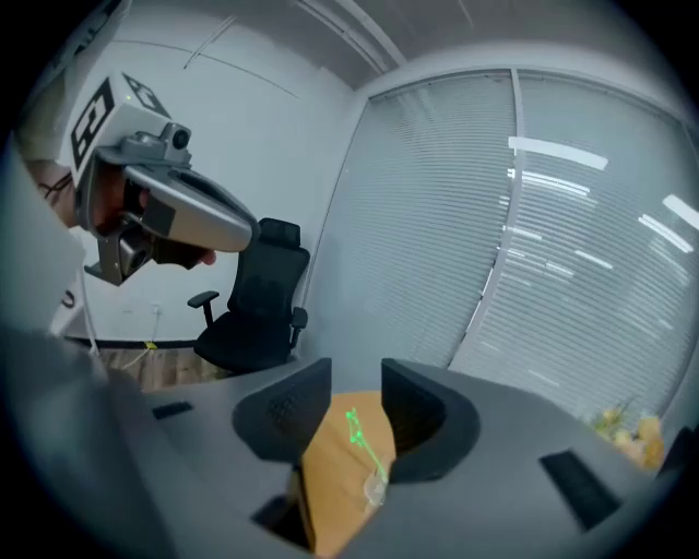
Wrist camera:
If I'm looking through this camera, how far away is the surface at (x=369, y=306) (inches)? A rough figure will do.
I'd say 34 inches.
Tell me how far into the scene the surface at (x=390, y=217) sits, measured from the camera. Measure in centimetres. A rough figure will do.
The camera is 80 centimetres from the surface at (x=390, y=217).
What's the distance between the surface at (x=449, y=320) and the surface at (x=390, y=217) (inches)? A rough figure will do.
About 22 inches, straight-line.
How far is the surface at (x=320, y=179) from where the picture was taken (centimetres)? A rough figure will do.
Close to 120 centimetres.
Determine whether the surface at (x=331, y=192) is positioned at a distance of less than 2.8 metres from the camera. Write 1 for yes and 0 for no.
1
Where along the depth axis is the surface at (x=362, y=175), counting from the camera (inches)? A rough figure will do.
The surface at (x=362, y=175) sits about 37 inches away.
